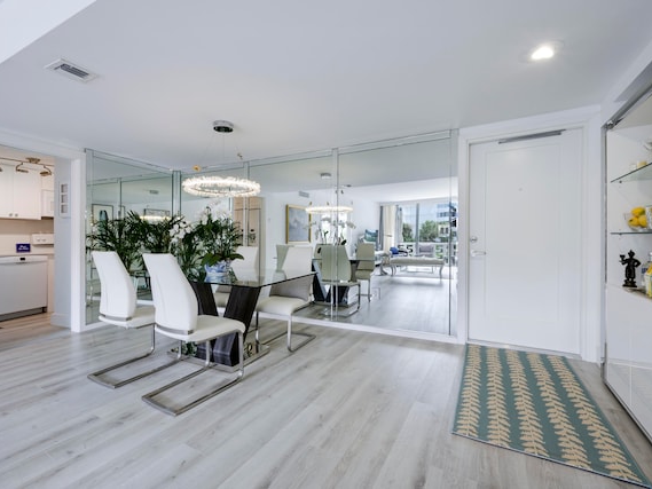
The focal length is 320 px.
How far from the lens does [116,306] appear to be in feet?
8.72

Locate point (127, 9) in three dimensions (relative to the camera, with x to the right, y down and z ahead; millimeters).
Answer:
(-995, -1180, 1612)

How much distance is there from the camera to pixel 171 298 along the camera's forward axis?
2309 mm

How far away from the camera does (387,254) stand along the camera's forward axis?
5.56 metres

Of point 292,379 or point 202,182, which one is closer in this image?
point 292,379

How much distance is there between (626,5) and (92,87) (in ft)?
11.3

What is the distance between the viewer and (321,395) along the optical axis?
2.35m

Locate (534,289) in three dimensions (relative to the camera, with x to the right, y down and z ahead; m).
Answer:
(2.14, 0.46, 3.30)

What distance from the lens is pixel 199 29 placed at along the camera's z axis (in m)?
1.79

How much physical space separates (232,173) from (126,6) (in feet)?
11.4

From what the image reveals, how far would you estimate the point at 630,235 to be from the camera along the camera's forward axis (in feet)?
7.44

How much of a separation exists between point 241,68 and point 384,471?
2.58 m

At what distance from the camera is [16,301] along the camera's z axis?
4509 millimetres

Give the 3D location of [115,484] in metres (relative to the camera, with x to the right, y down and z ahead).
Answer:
(-0.98, 1.12, 1.49)

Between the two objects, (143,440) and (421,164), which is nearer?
(143,440)

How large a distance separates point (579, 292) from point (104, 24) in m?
4.23

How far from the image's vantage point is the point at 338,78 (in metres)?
2.37

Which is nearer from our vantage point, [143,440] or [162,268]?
[143,440]

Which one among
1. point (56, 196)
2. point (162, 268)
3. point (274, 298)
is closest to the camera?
point (162, 268)

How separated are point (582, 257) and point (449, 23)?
259 centimetres

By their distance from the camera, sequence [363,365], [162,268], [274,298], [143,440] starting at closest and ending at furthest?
1. [143,440]
2. [162,268]
3. [363,365]
4. [274,298]

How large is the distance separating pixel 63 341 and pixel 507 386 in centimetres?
444

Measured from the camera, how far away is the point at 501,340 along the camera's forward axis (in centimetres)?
343
